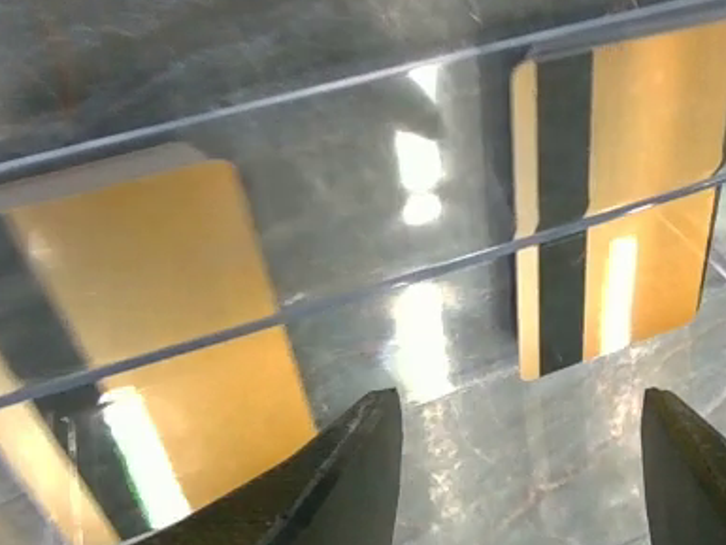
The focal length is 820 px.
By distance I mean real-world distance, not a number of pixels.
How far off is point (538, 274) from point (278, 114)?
0.234ft

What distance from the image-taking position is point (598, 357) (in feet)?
0.746

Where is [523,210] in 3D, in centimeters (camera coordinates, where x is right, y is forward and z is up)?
(3.7, 18.6, 1.4)

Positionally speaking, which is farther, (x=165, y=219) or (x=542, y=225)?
(x=542, y=225)

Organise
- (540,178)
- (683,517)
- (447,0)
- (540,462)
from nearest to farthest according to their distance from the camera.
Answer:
(683,517) → (447,0) → (540,178) → (540,462)

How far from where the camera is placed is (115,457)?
19.2 cm

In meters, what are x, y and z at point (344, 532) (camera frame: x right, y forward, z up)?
(-0.002, 0.100, -0.031)

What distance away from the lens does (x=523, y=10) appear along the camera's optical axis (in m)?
0.162

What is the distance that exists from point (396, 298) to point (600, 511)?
0.135m

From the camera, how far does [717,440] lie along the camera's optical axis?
10.9cm

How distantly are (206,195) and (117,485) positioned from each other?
75mm

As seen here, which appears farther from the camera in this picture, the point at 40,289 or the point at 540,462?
the point at 540,462

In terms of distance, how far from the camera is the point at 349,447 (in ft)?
0.374

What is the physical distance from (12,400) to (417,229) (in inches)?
3.49

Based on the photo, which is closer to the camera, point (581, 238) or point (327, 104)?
point (327, 104)

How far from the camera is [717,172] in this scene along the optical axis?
0.193 metres

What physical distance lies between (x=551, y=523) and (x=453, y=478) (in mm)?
54

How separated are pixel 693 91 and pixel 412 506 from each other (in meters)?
0.142

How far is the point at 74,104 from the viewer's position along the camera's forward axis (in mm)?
152

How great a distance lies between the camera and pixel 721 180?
197mm

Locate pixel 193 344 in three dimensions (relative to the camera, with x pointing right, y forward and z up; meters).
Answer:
(-0.034, 0.178, -0.015)

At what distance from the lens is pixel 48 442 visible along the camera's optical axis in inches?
7.34

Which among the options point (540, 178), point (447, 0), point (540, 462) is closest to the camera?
point (447, 0)
